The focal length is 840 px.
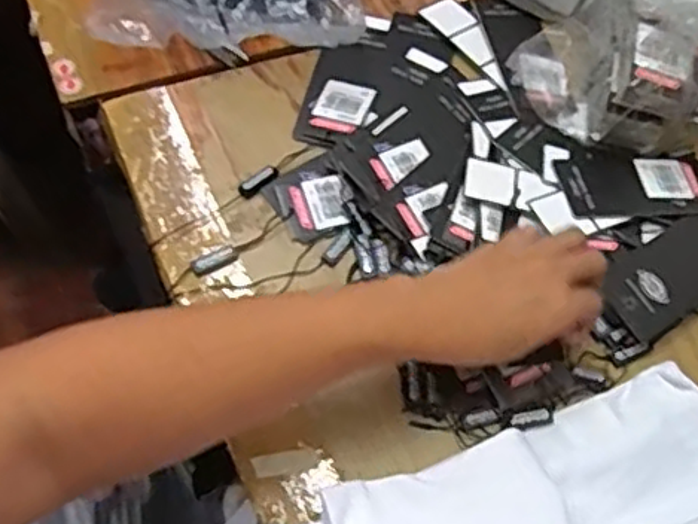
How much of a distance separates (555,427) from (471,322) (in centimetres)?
10.0

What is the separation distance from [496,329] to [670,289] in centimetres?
15.1

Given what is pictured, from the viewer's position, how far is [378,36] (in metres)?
0.606

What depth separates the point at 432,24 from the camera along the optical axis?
2.016 ft

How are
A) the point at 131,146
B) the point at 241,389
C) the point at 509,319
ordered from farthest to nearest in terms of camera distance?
the point at 131,146 → the point at 509,319 → the point at 241,389

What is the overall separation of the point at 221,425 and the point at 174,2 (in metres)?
0.341

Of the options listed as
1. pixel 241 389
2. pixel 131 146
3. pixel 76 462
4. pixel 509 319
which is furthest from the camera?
pixel 131 146

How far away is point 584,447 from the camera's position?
0.460 metres

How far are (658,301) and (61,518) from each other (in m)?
0.756

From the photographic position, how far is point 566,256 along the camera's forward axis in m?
0.449

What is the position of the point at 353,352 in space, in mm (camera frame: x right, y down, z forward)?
(3, 43, 394)

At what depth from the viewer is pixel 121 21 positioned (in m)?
0.577

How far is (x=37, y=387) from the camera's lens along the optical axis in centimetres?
33.2

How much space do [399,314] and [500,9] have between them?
324 millimetres

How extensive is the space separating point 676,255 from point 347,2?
26.8 cm

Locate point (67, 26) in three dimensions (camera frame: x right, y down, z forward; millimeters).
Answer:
(-194, -164, 607)

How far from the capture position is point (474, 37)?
60.8 cm

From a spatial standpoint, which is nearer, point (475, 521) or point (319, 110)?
point (475, 521)

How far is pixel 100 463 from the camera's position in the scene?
1.154ft

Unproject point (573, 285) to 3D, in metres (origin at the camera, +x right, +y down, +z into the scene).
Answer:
(0.122, 0.013, 0.445)

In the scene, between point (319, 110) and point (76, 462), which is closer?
point (76, 462)

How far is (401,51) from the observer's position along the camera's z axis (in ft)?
1.973
